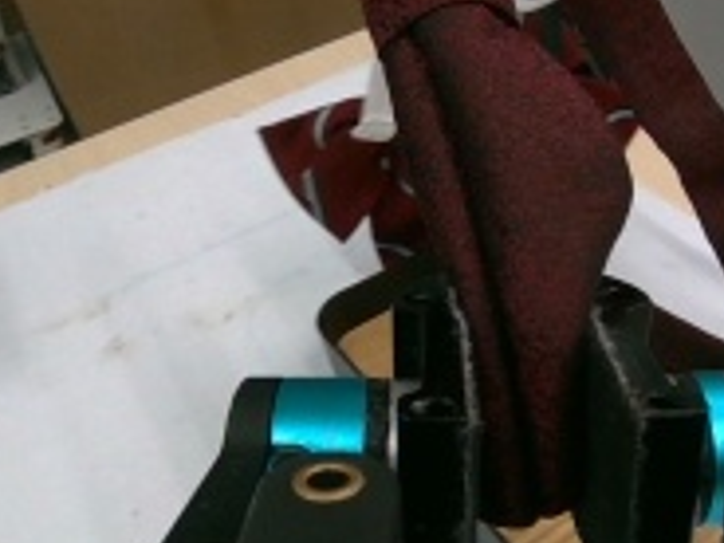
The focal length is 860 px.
| depth at the spot at (273, 474) | 71 millimetres. |
| spatial distance the spot at (273, 474) to the spot at (96, 194) | 491 millimetres. |
| deeper object, the spot at (202, 383) vs the spot at (96, 194) | The spot at (96, 194). |
| the spot at (328, 533) depth from viewpoint | 63 millimetres. |
| the spot at (179, 371) distance to camera | 393 millimetres. |
